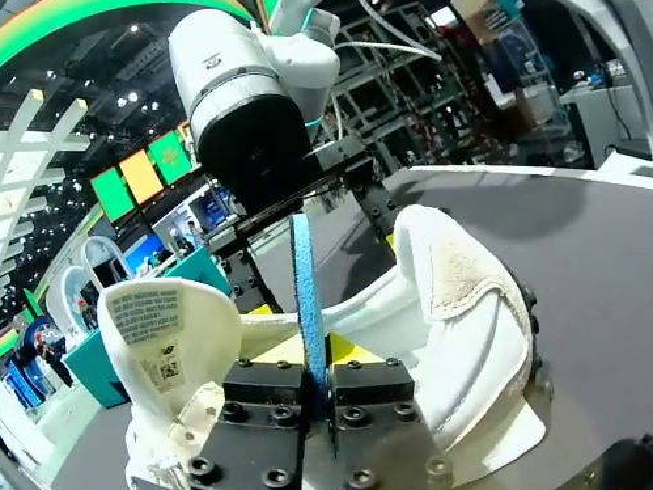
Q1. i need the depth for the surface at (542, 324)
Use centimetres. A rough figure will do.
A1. Looks like 13cm.

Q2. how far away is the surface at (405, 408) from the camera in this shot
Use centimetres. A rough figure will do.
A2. Its depth is about 7cm.

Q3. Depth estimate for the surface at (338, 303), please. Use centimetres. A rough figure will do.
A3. Around 33cm.

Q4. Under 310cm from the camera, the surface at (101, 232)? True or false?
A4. false

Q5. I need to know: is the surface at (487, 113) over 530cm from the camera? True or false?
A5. false

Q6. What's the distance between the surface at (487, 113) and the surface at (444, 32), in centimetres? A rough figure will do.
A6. Roughly 90cm in a straight line.

